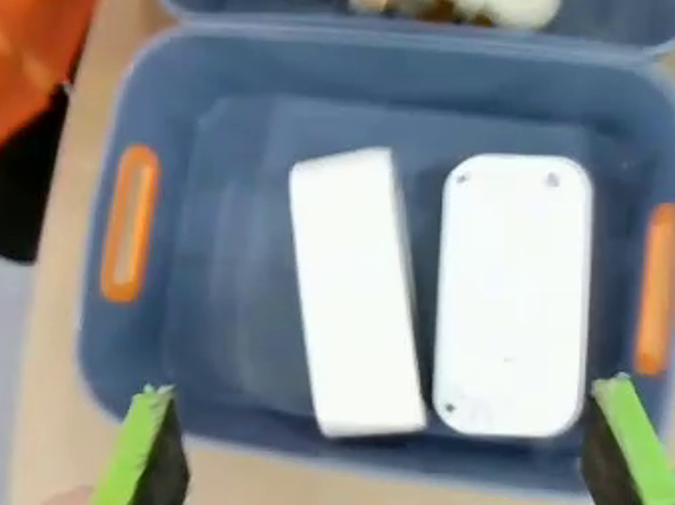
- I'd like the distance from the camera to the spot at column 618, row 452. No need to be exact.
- 12 centimeters
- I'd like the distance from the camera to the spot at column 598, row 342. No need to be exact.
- 38 centimeters
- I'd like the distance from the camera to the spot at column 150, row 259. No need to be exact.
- 40 centimeters
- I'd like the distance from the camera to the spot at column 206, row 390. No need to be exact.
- 41 centimeters
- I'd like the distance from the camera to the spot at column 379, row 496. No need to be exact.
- 40 centimeters
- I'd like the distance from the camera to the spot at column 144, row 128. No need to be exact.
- 37 centimeters
